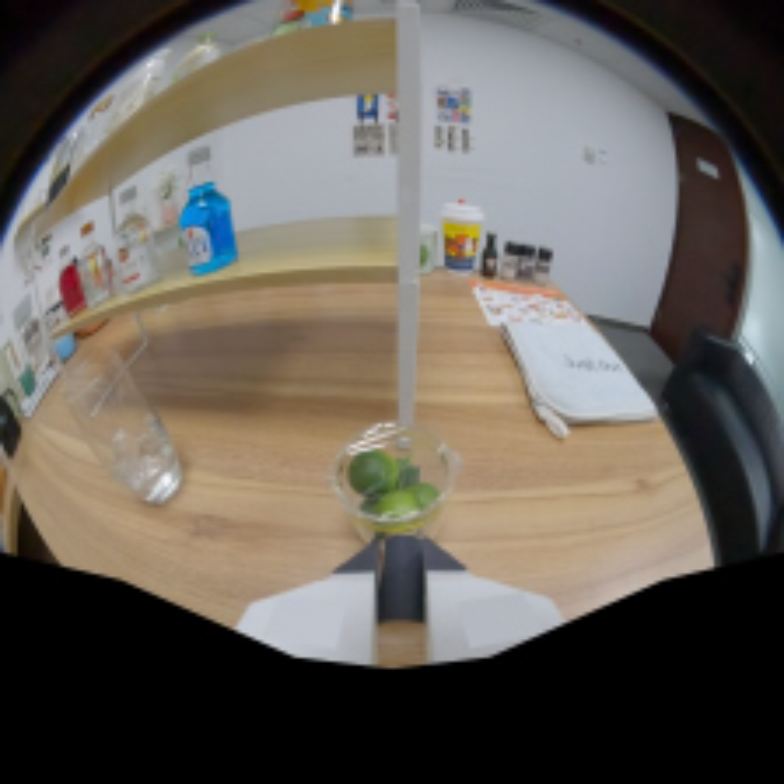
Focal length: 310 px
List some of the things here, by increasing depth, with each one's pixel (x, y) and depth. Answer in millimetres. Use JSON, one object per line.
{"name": "blue liquid bottle", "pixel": [208, 225], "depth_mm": 152}
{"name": "wooden shelf", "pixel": [344, 250], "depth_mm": 186}
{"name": "white zippered pouch", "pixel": [572, 376], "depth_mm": 309}
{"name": "clear glass bottle", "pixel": [526, 257], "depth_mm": 545}
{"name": "clear glass bottle", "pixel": [544, 267], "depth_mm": 552}
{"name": "clear glass bottle", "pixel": [509, 271], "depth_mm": 570}

